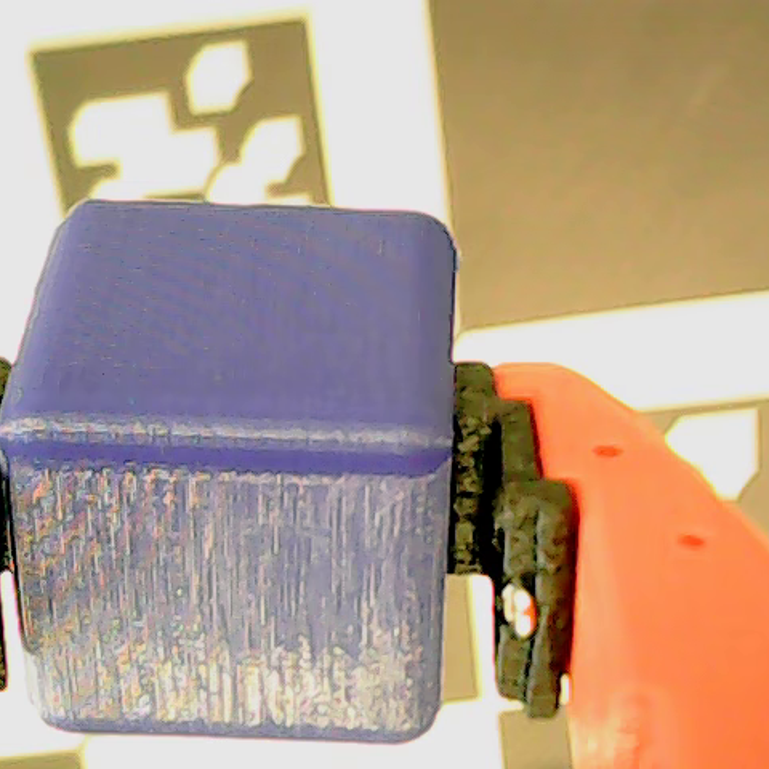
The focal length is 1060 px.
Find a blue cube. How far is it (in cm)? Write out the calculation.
Pixel: (225, 417)
Endpoints: (2, 462), (449, 478)
Span in pixels = √((449 − 2)² + (478 − 462)²) = 447 px
Actual span ≈ 4.5 cm
Depth = focal length × actual span ÷ span in pixels = 1060 × 4.5 ÷ 447 = 10.7 cm
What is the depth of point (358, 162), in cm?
23.8
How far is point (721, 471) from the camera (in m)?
0.275
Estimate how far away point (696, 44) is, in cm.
23.2
